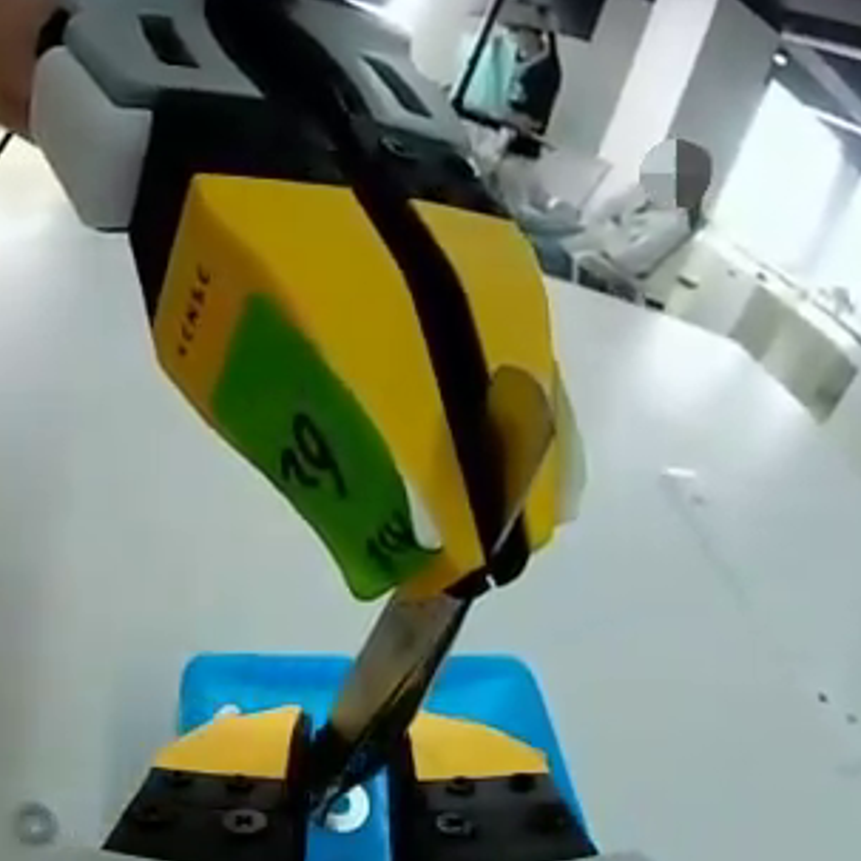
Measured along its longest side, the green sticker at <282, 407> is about 3.1 cm.
